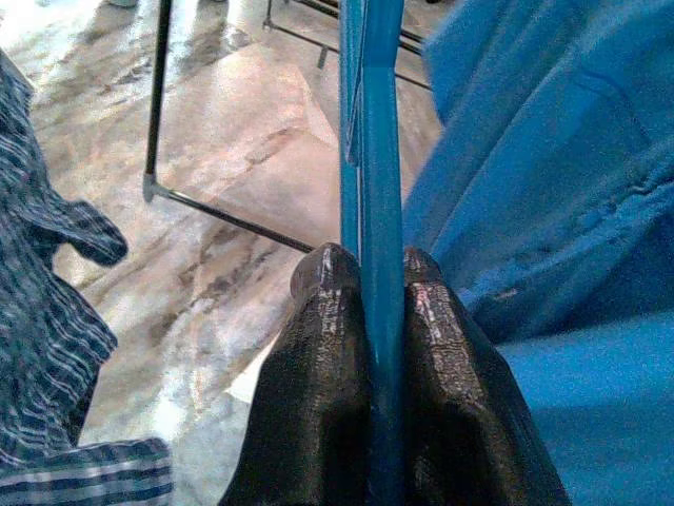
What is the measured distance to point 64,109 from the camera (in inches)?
33.41

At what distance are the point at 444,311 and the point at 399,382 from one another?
0.043 ft

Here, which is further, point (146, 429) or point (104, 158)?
point (104, 158)

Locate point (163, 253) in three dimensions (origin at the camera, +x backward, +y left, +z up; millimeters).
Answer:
(-769, 316, -10)

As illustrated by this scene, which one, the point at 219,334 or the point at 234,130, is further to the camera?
the point at 234,130

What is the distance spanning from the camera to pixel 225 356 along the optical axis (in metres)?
0.717

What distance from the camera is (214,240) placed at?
80.3 centimetres

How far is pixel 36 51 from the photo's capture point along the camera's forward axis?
89.2 cm

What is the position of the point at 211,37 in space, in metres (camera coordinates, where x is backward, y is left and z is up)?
(-1.024, 0.308, 0.509)

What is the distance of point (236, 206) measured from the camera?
2.759 feet

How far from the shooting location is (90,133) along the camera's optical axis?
2.750ft

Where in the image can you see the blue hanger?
(370,127)

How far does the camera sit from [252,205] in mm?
850

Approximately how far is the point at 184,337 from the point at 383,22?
710 mm

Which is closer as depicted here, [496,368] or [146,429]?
[496,368]

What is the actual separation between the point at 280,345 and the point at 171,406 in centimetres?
68.9

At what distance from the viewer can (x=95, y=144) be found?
0.829 metres

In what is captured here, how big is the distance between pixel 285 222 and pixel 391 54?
764 millimetres
